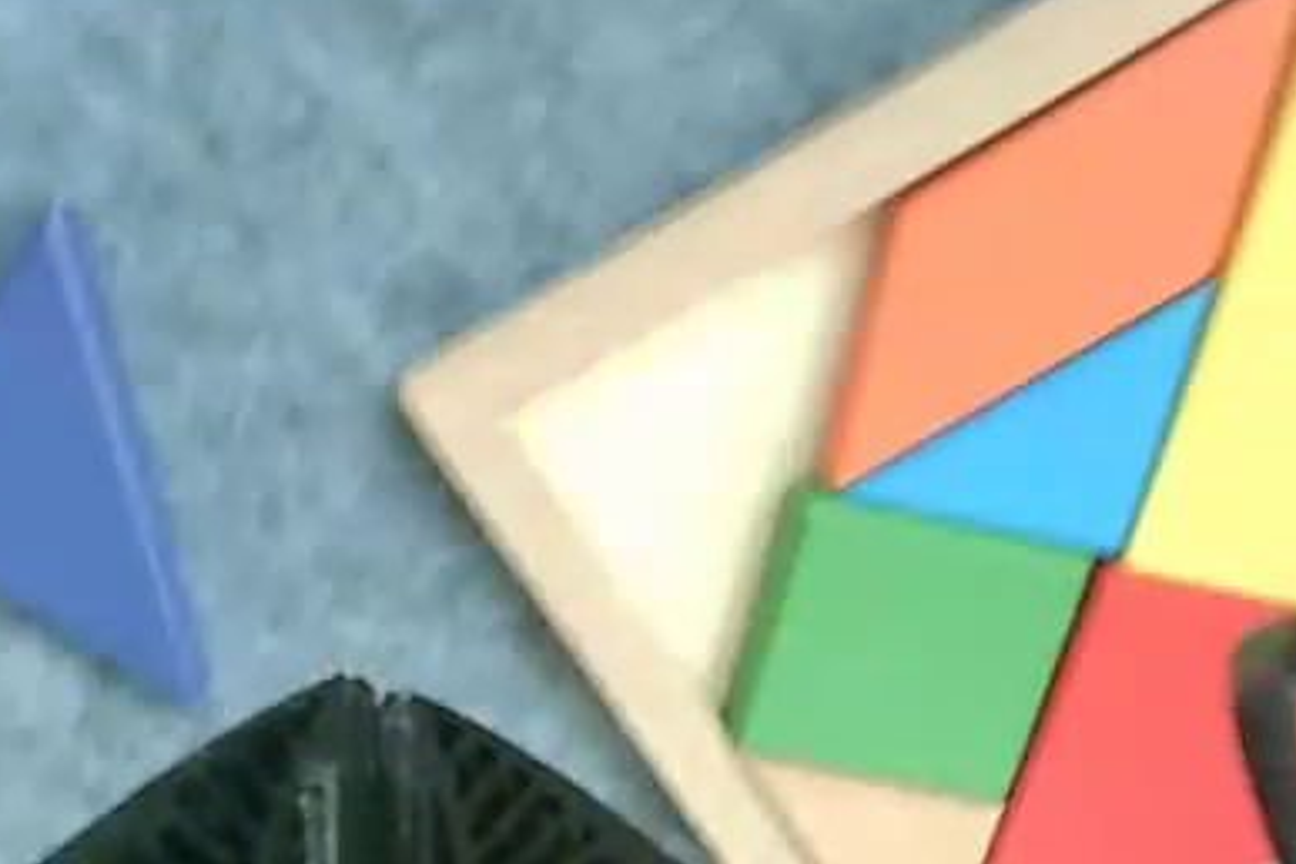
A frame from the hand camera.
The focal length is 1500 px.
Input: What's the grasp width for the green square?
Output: 3.6 cm
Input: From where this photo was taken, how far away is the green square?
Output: 18.1 cm
